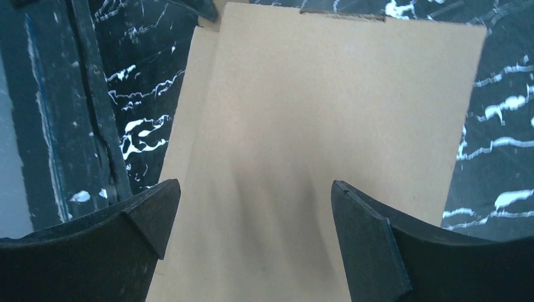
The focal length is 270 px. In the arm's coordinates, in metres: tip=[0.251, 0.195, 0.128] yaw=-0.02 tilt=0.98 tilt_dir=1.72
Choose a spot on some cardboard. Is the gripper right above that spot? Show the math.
Cardboard: at (340, 89)
Spot straight below the gripper: (271, 184)
Gap right in the image ≈ 0.050 m
Gap up in the image ≈ 0.065 m
Image right, in the arm's axes = (cos(yaw), sin(yaw)) = (cos(-0.02), sin(-0.02)) = (1.000, -0.020)
Image up, in the arm's axes = (-sin(yaw), cos(yaw)) = (0.020, 1.000)
Move = gap right · image right + gap up · image up = 0.050 · (1.000, -0.020) + 0.065 · (0.020, 1.000) = (0.051, 0.064) m
New position = tip + move = (0.251, 0.195) + (0.051, 0.064) = (0.302, 0.259) m
Length of the move = √(0.051² + 0.064²) = 0.082 m
Lined up (within 0.02 m)? 0.082 ≥ 0.02, so no
